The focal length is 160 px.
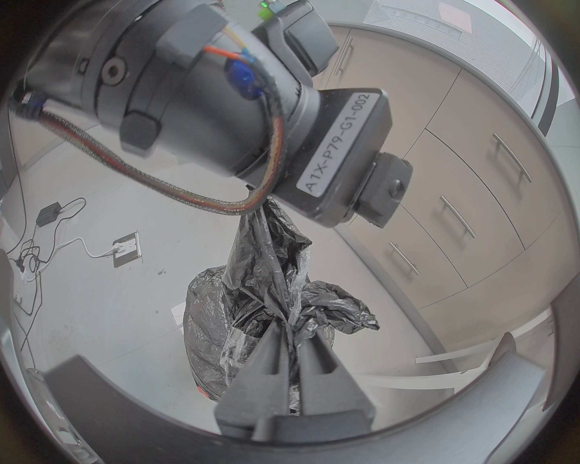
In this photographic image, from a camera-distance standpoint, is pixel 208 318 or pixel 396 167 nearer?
pixel 396 167

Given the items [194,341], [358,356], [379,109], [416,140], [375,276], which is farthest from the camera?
[375,276]

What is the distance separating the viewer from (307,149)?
0.050m

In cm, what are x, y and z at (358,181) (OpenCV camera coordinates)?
(2.4, -1.8, 5.1)

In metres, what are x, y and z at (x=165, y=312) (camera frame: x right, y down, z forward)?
(-0.370, 0.233, 0.351)

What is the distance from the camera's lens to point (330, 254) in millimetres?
665

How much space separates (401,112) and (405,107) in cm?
1.7

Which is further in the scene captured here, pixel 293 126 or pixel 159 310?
pixel 159 310

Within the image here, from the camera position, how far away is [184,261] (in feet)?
1.505

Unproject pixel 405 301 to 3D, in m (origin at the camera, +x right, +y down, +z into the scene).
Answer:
(0.517, 0.309, 0.573)

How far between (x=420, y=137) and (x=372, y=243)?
0.400 m

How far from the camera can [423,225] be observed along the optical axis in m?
0.395

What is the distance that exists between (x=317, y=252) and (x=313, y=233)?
97mm

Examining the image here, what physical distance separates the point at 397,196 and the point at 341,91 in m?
0.046

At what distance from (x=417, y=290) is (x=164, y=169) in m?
1.302

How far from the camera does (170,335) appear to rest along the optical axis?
32.1 cm

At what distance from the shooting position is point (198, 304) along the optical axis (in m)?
0.200

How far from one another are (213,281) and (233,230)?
0.387 m

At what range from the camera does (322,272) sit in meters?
0.603

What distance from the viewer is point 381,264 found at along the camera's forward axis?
0.562 m

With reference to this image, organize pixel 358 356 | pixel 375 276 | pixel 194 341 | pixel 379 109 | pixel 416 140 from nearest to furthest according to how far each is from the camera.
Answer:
pixel 379 109, pixel 194 341, pixel 416 140, pixel 358 356, pixel 375 276

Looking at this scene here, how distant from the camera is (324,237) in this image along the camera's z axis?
714 mm
